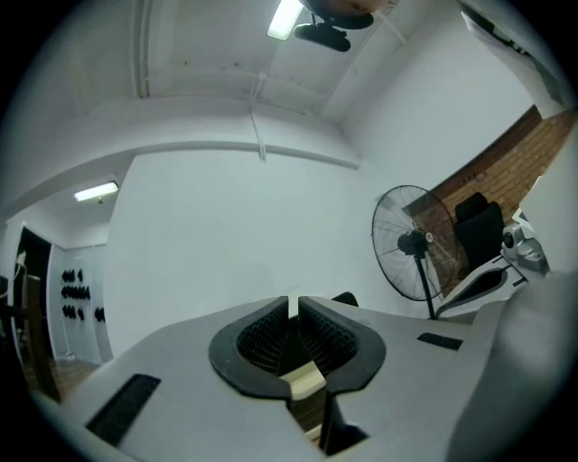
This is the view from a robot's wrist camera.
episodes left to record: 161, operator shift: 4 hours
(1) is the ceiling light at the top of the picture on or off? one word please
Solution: on
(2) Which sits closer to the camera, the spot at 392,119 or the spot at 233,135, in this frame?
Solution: The spot at 233,135.
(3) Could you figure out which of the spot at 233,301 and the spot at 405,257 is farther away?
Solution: The spot at 405,257.
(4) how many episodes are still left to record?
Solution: there are 161 episodes left to record.
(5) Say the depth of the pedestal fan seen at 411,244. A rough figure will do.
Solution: 772mm.
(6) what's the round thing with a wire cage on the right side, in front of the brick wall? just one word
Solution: fan
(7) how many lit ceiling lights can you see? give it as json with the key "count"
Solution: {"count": 2}
